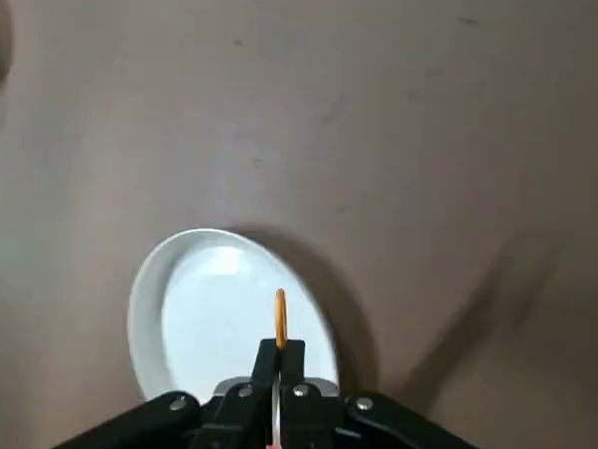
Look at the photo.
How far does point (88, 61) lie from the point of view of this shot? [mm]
about 335 millimetres
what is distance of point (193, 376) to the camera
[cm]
about 30.3 centimetres
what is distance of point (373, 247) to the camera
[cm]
about 22.1 centimetres
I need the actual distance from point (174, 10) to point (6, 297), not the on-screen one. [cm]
about 39.2 centimetres
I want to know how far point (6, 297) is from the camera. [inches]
about 17.9 inches
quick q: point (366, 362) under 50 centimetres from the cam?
yes
